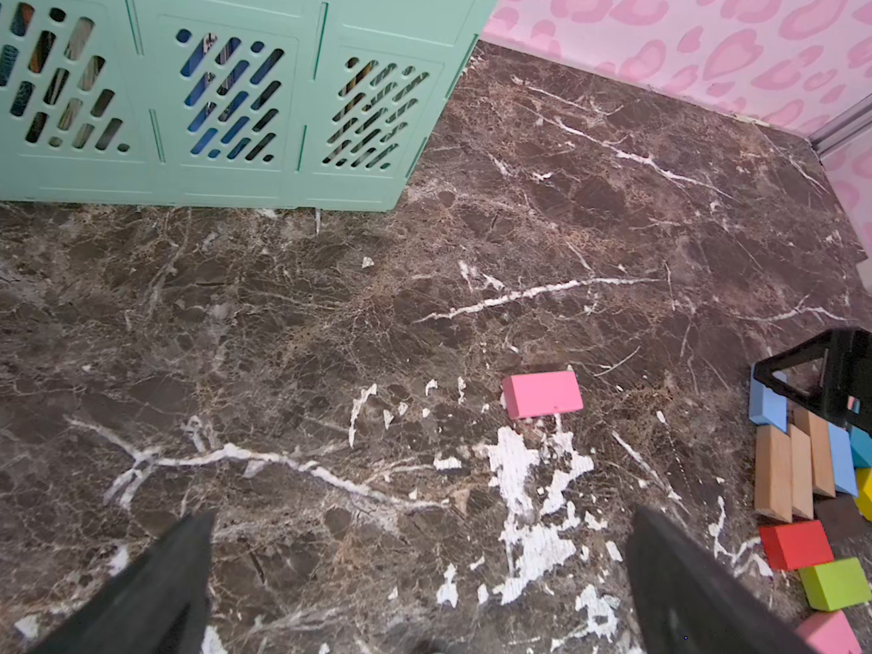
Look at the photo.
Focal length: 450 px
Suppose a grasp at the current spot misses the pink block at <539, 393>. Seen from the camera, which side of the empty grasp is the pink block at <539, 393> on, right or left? right
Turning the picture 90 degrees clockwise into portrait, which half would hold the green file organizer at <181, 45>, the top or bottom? top
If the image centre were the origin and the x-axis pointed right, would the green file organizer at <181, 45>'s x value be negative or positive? negative
